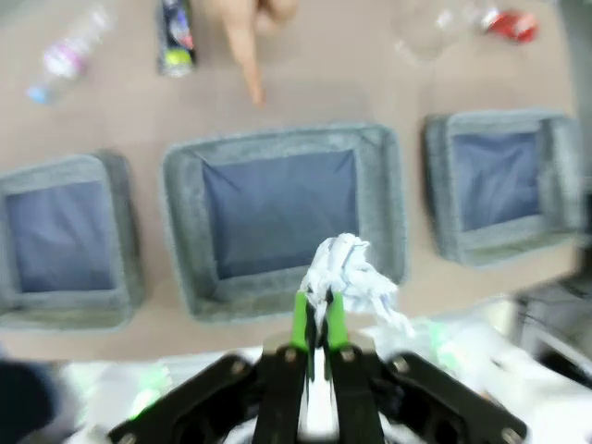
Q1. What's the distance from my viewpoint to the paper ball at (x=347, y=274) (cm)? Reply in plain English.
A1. Along the camera's viewing axis, the paper ball at (x=347, y=274) is 15.5 centimetres out.

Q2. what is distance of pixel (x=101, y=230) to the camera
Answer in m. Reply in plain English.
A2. From the viewpoint of this photo, pixel (x=101, y=230) is 0.416 metres away.

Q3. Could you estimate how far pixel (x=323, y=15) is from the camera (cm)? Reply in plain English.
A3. Pixel (x=323, y=15) lies at roughly 41.6 centimetres from the camera.

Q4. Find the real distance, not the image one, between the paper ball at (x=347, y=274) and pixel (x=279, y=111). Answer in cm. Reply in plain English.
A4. A straight line from the paper ball at (x=347, y=274) to pixel (x=279, y=111) would be 33.3 centimetres long.

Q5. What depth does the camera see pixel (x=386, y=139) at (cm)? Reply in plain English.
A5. Pixel (x=386, y=139) lies at roughly 39.9 centimetres from the camera.

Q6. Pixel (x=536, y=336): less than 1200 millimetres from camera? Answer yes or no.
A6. No

